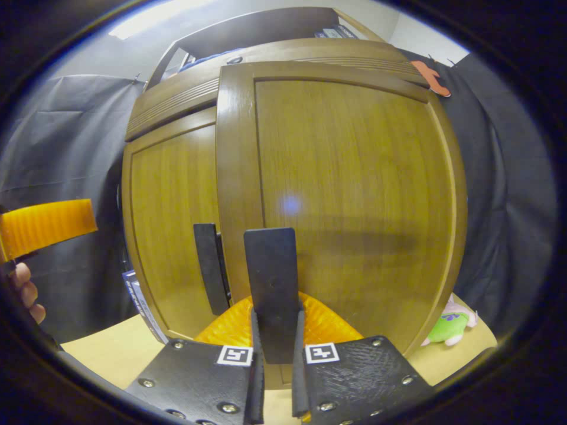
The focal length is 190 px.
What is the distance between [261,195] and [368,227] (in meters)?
0.090

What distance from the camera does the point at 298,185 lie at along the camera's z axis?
0.468 ft

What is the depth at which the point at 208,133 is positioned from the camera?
228mm

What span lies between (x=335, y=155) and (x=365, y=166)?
26mm

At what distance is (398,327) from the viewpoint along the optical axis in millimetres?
143

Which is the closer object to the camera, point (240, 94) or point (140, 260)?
point (240, 94)

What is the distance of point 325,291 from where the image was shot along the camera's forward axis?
144mm

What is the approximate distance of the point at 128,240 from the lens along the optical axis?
0.277 meters

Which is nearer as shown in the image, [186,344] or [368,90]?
[186,344]

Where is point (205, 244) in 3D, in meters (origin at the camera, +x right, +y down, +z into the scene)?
(-0.088, 0.041, 0.198)

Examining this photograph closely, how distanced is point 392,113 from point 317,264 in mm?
166

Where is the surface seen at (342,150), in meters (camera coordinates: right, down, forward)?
(0.047, -0.055, 0.138)

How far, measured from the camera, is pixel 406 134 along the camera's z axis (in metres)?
0.129

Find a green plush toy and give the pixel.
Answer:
(449, 328)

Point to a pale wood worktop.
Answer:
(97, 354)

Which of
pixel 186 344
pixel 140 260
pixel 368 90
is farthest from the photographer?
pixel 140 260

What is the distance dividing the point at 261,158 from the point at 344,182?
6.8 centimetres

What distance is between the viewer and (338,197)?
142 mm

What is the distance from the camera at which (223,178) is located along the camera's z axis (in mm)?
137
